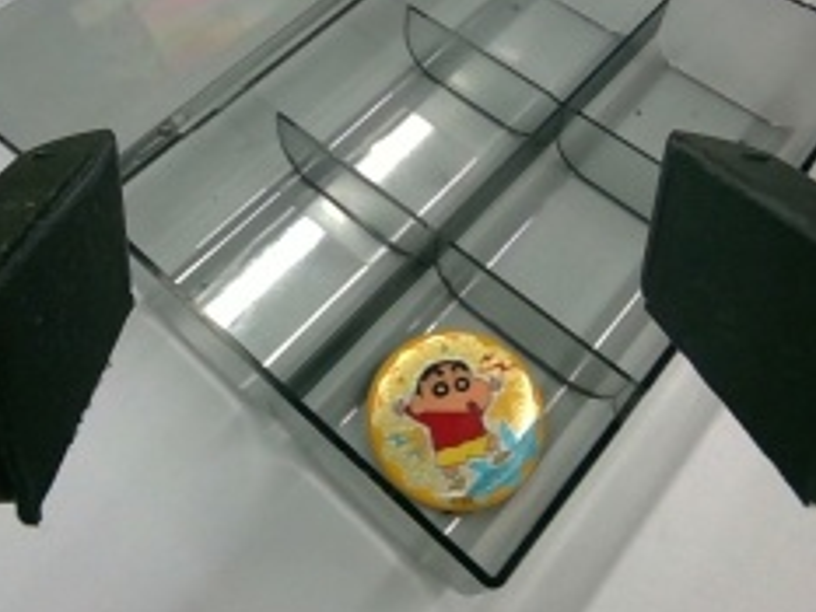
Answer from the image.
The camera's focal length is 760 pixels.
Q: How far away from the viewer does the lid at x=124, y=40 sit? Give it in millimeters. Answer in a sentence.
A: The z-distance from the camera to the lid at x=124, y=40 is 271 mm.
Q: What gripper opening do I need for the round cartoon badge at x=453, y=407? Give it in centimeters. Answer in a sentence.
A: The round cartoon badge at x=453, y=407 is roughly 4.2 cm across.
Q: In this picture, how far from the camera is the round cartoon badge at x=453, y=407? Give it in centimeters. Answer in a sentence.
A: The depth of the round cartoon badge at x=453, y=407 is 18.9 cm.
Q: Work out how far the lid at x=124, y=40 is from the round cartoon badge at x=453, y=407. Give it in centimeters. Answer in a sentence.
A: The distance of the lid at x=124, y=40 from the round cartoon badge at x=453, y=407 is about 17.2 cm.
